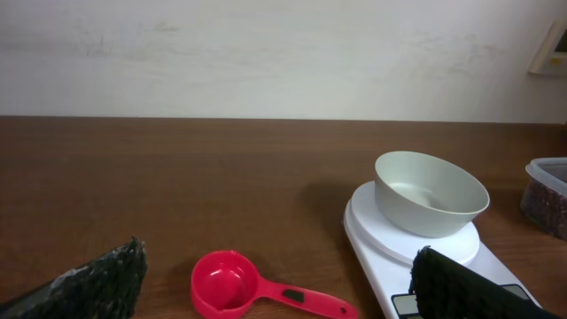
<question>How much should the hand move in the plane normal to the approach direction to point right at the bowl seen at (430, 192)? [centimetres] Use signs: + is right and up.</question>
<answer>[18.8, -12.8]</answer>
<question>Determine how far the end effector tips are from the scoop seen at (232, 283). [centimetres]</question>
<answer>19.4</answer>
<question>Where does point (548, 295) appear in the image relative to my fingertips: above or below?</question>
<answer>below</answer>
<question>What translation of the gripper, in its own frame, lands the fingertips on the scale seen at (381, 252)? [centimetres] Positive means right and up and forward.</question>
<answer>[10.2, -14.6, 15.5]</answer>
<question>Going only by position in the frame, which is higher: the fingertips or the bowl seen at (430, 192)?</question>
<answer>the bowl seen at (430, 192)</answer>
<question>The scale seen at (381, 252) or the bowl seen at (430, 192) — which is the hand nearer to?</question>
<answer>scale</answer>
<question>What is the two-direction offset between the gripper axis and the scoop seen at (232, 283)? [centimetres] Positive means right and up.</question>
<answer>[-4.7, -14.8]</answer>
